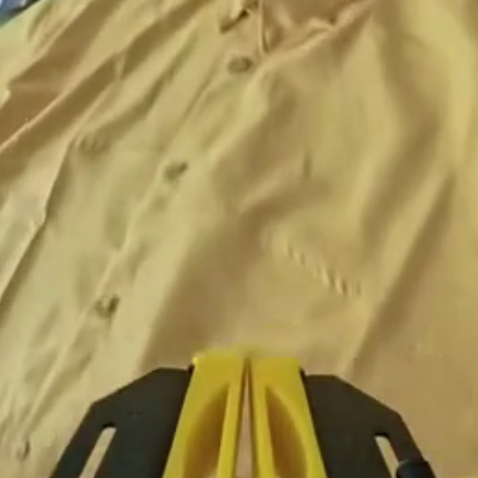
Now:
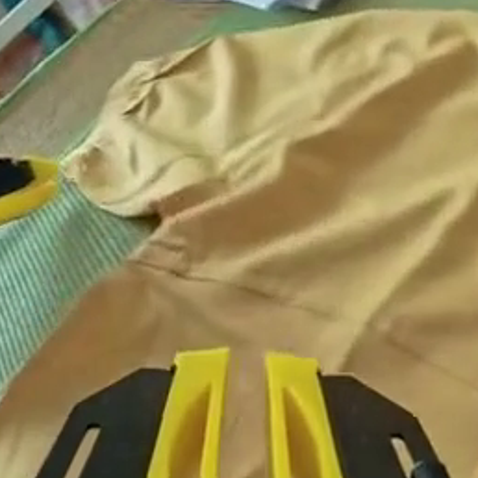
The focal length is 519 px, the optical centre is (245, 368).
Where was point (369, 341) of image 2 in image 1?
[70, 161]
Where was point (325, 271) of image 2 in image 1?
[41, 139]
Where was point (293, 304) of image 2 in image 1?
[25, 167]
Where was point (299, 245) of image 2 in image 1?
[23, 134]
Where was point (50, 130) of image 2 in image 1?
out of view
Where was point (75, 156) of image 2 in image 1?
out of view
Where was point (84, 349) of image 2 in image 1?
out of view
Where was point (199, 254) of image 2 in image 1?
out of view
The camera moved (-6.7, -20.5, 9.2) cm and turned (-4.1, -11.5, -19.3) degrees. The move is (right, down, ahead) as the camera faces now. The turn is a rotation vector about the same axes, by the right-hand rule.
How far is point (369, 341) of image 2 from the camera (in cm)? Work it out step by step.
Match in image 1: (70, 161)
Lens distortion: too large to triangulate
Depth ≈ 29.6 cm
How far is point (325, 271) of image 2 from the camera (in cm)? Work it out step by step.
Match in image 1: (41, 139)
Lens distortion: too large to triangulate
Depth ≈ 32.9 cm
